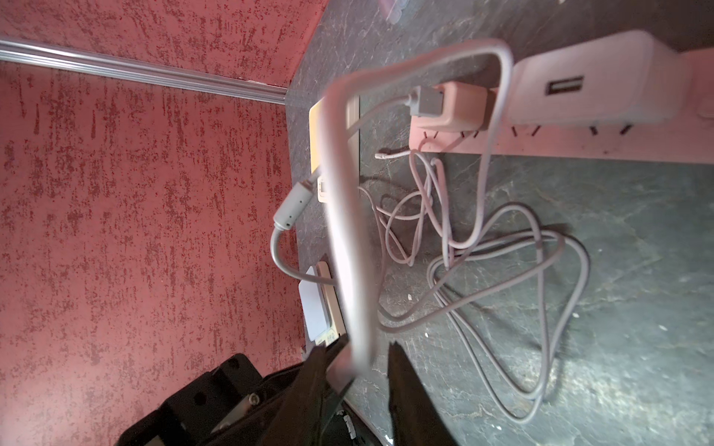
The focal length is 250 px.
What's the camera's distance to the point at (507, 187)?
a: 39 centimetres
b: 21 centimetres
Answer: b
Of the point at (622, 275) and the point at (519, 340), which one is farther from the camera?
a: the point at (519, 340)
b: the point at (622, 275)
Answer: a
Does the camera see the point at (314, 356) at a greater distance than the point at (544, 275)?
a: No
b: Yes
Answer: a
depth of the point at (524, 372)
a: 37 centimetres
b: 20 centimetres
Answer: b
how far between the point at (63, 118) and the point at (519, 340)
a: 90 centimetres
b: 47 centimetres
c: 24 centimetres
d: 13 centimetres
Answer: a
